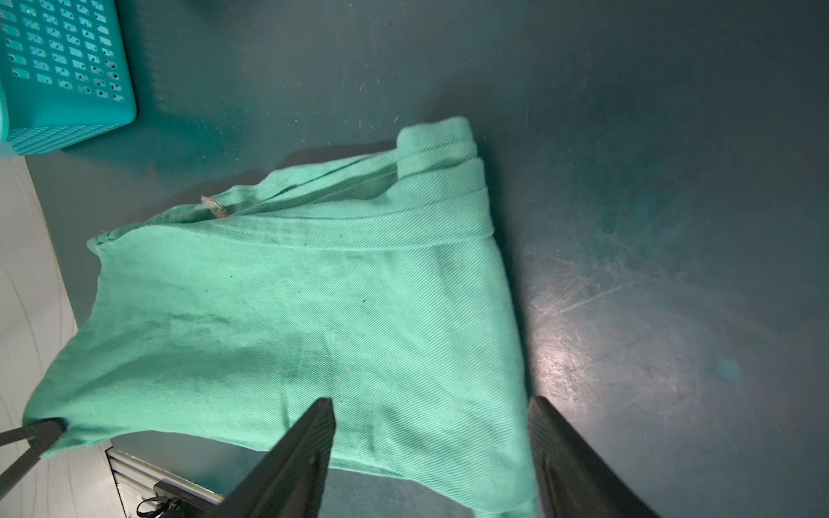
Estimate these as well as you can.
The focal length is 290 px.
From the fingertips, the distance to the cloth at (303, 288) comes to 0.17 meters.
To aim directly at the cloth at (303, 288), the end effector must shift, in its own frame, down.
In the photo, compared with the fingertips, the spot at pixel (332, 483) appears lower.
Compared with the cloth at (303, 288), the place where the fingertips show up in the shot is lower.
